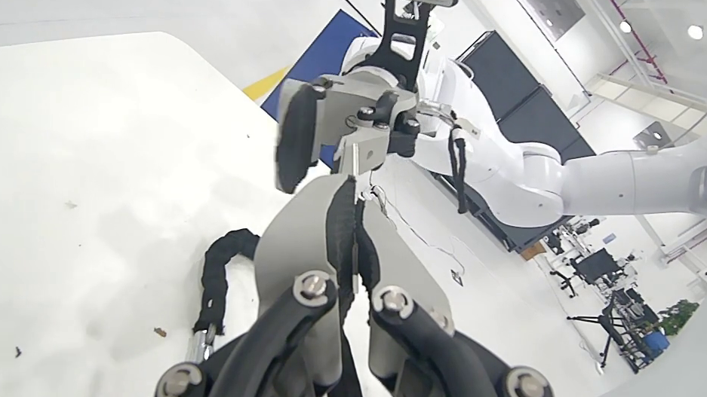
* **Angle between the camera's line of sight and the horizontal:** 22 degrees
